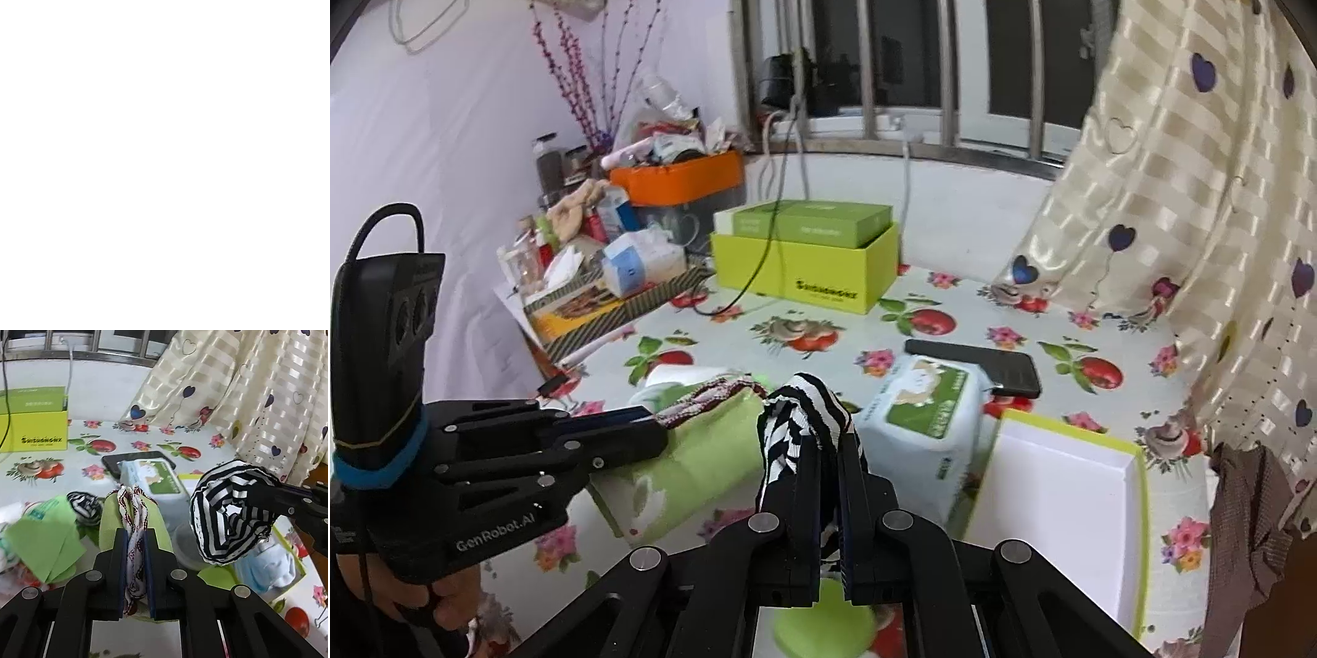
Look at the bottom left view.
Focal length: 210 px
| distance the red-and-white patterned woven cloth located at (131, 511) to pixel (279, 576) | 10.5 inches |
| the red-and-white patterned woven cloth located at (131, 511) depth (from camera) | 5.6 inches |
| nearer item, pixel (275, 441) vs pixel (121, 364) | Pixel (121, 364) |
